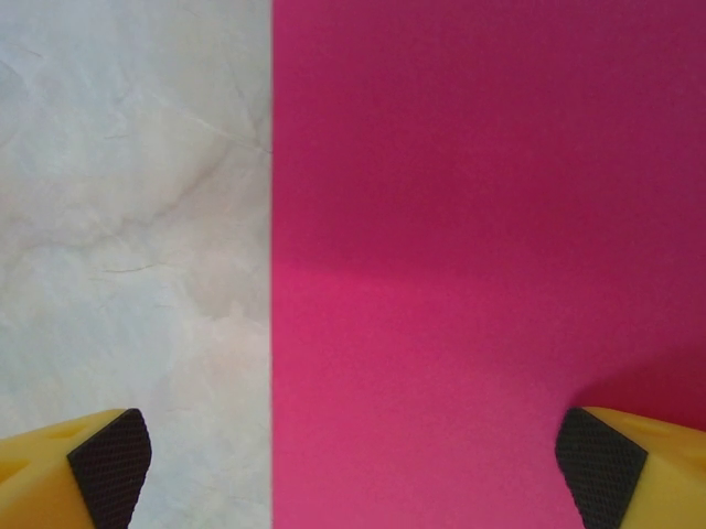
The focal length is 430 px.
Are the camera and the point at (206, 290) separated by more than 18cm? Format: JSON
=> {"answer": false}
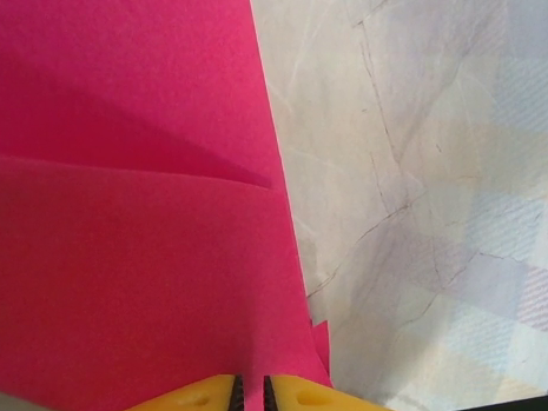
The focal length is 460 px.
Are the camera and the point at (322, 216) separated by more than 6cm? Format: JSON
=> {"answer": true}
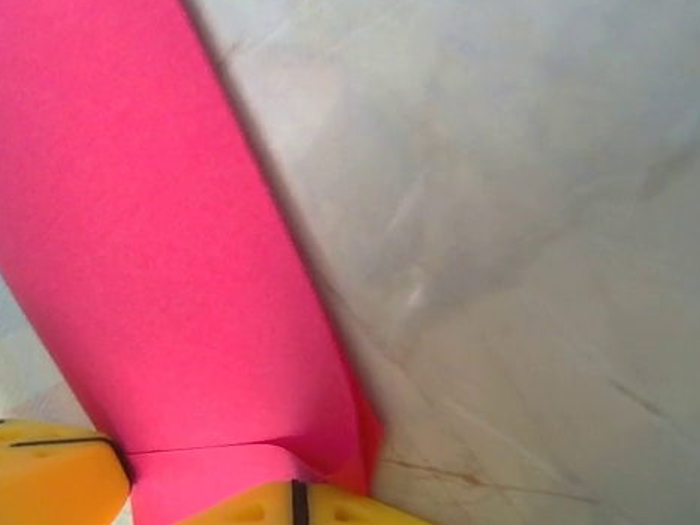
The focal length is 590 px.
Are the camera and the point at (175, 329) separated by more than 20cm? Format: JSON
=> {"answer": false}
